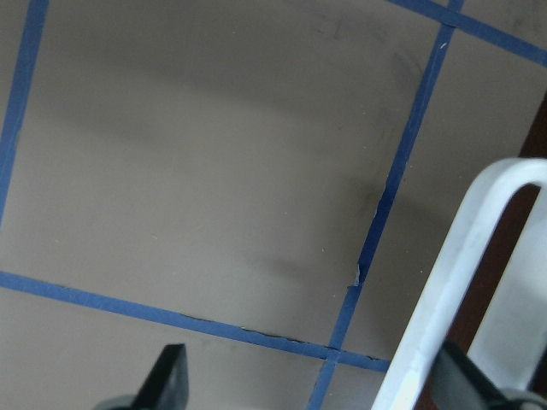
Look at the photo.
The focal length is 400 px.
Give me the depth of pixel (131, 330). (in metres) Roughly is fine. Use a full sentence.

From the look of it, pixel (131, 330) is 0.27 m from the camera.

What is the depth value of pixel (483, 24)? (in metres) Roughly is fine. Tell me briefly.

The picture puts pixel (483, 24) at a depth of 0.26 m.

Estimate the distance from the camera to pixel (432, 122). (in metres) Roughly is fine. Tell me briefly.

In camera coordinates, pixel (432, 122) has a depth of 0.27 m.

